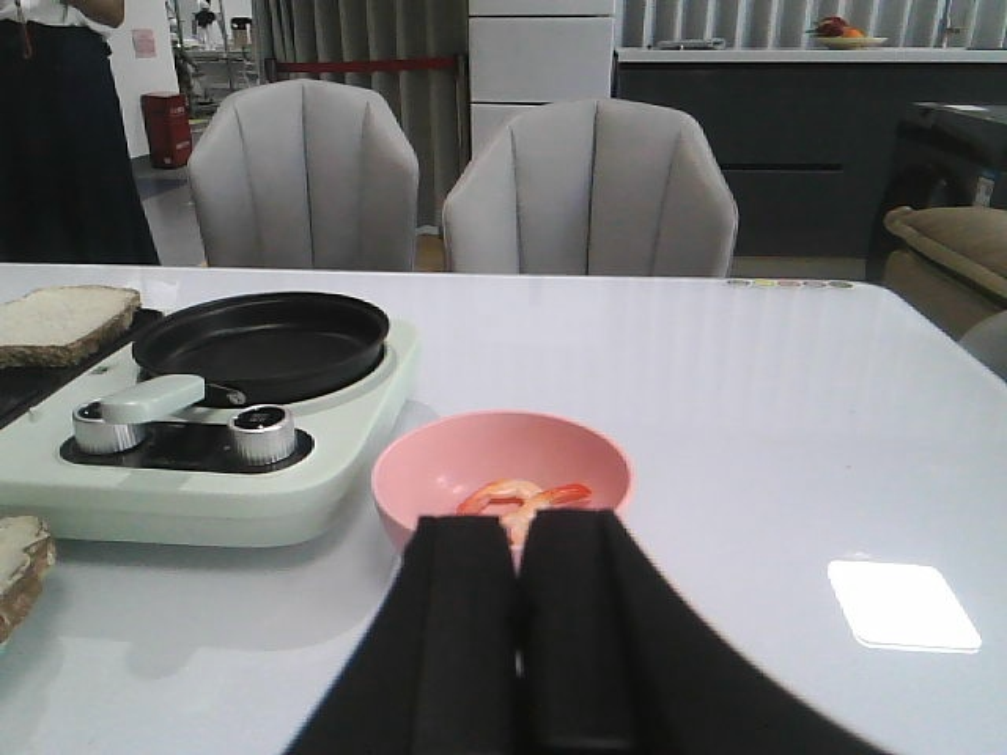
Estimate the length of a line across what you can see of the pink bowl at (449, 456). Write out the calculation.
True size ≈ 13.2 cm
Edge pixels: (374, 491), (620, 448)
Size in the image = sqrt((620 - 374)^2 + (491 - 448)^2) = 250 px
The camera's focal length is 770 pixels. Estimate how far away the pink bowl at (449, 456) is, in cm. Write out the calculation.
Distance = focal length * true size / size in the image = 770 * 13.2 / 250 = 40.7 cm
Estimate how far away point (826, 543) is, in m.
0.44
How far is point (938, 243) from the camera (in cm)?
146.1
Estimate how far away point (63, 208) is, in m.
2.15
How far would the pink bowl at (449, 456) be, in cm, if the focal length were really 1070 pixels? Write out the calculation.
Distance = focal length * true size / size in the image = 1070 * 13.2 / 250 = 56.5 cm
